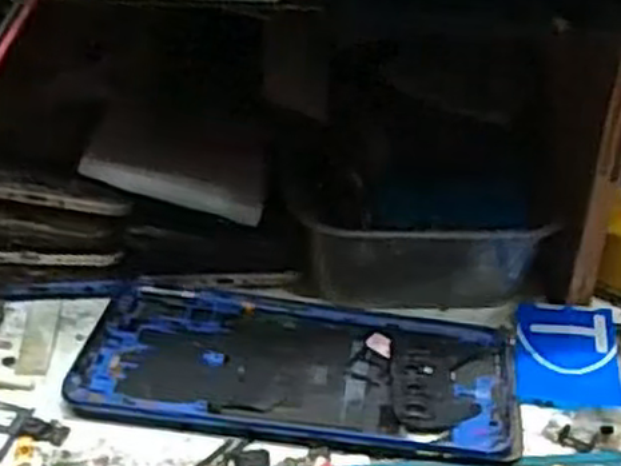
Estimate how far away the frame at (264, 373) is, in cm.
35.8
